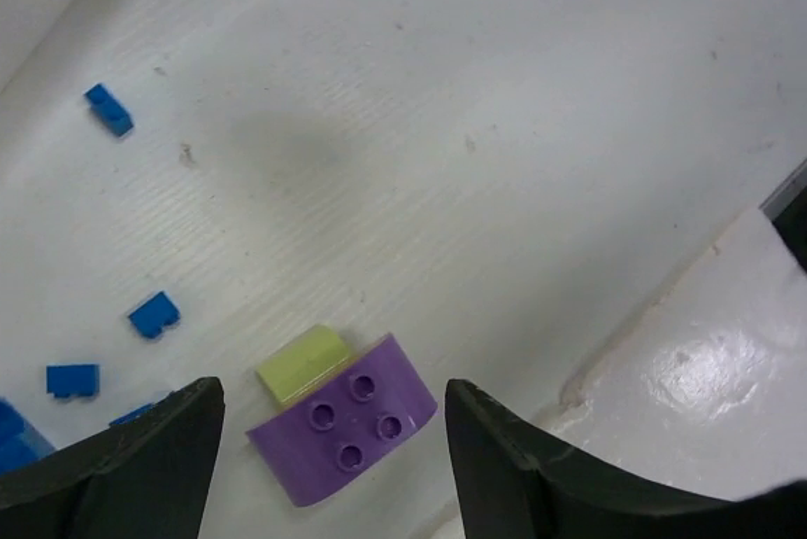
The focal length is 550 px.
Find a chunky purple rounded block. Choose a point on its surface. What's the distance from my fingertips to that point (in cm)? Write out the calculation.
Where the fingertips would meet: at (341, 391), depth ≈ 14.9 cm
Chunky purple rounded block: at (374, 406), depth ≈ 18.2 cm
Forward = object depth − fingertip depth = 18.2 − 14.9 = 3.3 cm
Right of the fingertips ≈ 1.0 cm
Down from the fingertips ≈ 0.9 cm
Straight-line distance = √(forward² + right² + down²) = √(3.3² + 1.0² + 0.9²) = 3.6 cm
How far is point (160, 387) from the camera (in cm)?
20.2
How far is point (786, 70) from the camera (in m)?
0.29
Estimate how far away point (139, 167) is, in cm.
20.7
